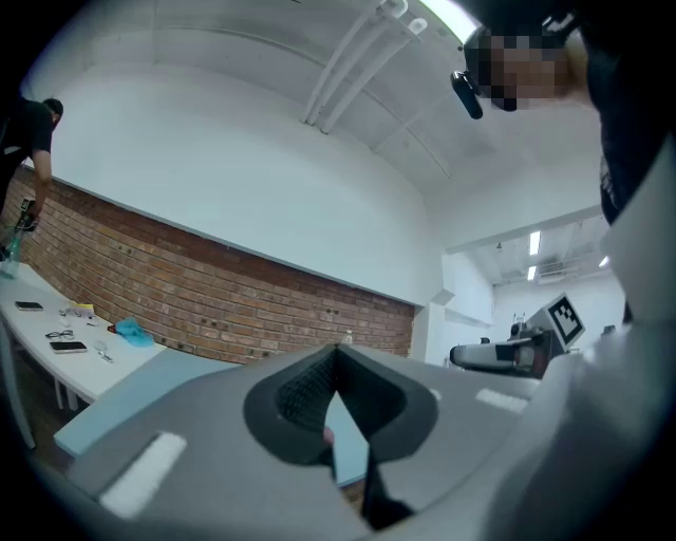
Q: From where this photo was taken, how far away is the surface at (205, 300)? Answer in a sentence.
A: The surface at (205, 300) lies at roughly 2.4 feet from the camera.
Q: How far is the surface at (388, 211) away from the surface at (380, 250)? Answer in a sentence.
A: From the surface at (388, 211) to the surface at (380, 250) it is 1.5 feet.
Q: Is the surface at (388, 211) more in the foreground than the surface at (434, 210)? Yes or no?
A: Yes
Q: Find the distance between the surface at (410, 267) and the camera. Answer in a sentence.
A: The depth at the surface at (410, 267) is 4.9 feet.
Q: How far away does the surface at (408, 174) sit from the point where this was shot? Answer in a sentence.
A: The estimated depth of the surface at (408, 174) from the camera is 5.9 feet.
